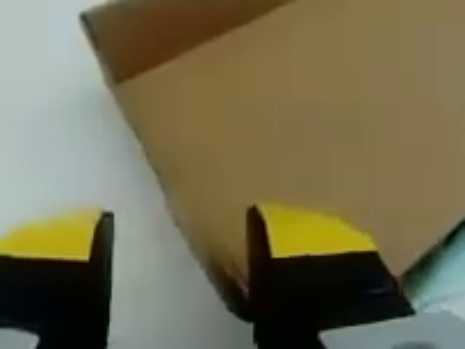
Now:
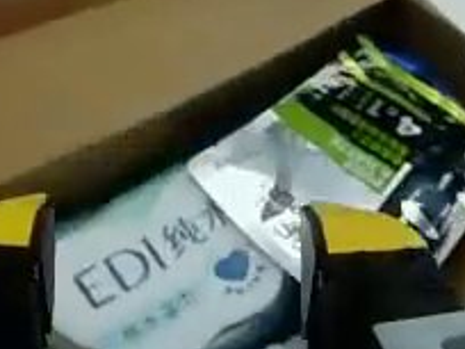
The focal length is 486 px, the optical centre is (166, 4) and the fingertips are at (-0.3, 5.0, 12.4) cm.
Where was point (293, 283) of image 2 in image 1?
out of view
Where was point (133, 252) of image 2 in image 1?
out of view
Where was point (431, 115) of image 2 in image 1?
out of view
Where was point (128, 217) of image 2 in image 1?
[463, 283]
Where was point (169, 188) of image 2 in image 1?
out of view
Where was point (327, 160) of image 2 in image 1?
out of view
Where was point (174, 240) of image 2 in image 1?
out of view
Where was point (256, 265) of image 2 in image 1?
out of view
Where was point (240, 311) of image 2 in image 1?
out of view
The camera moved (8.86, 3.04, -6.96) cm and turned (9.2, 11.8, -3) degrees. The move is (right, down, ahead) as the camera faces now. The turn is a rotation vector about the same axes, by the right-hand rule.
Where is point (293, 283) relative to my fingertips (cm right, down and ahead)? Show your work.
In image 1: out of view, so can't triangulate
Depth ≈ 17.3 cm
Right of the camera ≈ 5.3 cm
Down from the camera ≈ 11.6 cm
From the fingertips = (right, down, depth) - fingertips = (5.3, 11.6, 17.3) - (-0.3, 5.0, 12.4) = (5.6, 6.6, 4.9) cm
Would closing now pinch that exact spot? no
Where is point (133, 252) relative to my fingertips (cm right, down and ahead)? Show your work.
In image 1: out of view, so can't triangulate
Depth ≈ 18.1 cm
Right of the camera ≈ -1.4 cm
Down from the camera ≈ 10.2 cm
From the fingertips = (right, down, depth) - fingertips = (-1.4, 10.2, 18.1) - (-0.3, 5.0, 12.4) = (-1.1, 5.2, 5.7) cm
Would closing now pinch that exact spot? no
